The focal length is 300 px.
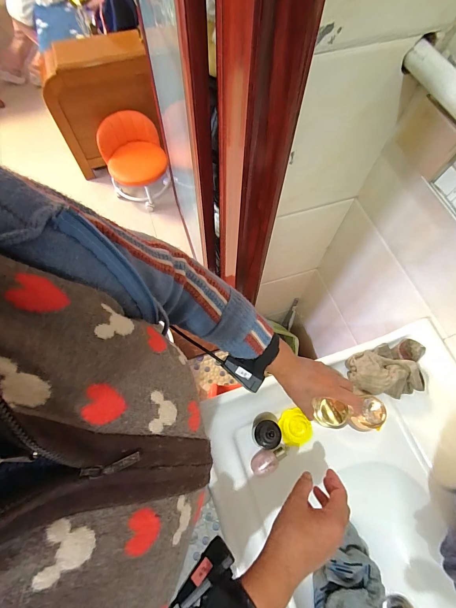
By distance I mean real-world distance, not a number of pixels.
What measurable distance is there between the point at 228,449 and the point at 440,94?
61.0cm

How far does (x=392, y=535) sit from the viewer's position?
0.576 metres

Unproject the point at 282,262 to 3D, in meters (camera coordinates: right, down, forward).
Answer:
(0.153, -0.116, 0.844)

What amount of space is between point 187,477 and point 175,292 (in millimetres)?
203

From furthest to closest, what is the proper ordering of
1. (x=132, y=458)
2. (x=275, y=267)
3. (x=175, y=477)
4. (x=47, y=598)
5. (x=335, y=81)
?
(x=275, y=267)
(x=335, y=81)
(x=175, y=477)
(x=132, y=458)
(x=47, y=598)

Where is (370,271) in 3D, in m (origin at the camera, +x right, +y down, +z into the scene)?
(0.332, -0.077, 0.699)

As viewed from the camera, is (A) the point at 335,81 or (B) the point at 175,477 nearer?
(B) the point at 175,477

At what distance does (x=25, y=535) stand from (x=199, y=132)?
65.6 centimetres

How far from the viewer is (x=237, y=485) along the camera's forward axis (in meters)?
0.514

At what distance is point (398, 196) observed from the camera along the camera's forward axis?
56.1 cm

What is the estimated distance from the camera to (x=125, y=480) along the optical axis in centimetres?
17.9

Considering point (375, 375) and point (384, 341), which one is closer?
point (375, 375)

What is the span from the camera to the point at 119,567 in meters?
0.170

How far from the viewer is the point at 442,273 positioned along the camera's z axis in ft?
1.717

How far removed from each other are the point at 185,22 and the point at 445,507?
0.888 meters

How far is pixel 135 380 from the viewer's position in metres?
0.210

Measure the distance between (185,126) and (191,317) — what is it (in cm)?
126.8

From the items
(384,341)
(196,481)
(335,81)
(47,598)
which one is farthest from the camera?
(384,341)

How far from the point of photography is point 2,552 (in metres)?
0.127

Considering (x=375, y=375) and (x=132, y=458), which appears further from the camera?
(x=375, y=375)

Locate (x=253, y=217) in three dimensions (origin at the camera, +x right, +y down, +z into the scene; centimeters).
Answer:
(5.2, -17.6, 61.3)

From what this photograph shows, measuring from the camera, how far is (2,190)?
167 mm

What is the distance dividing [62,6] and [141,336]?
249.6 cm
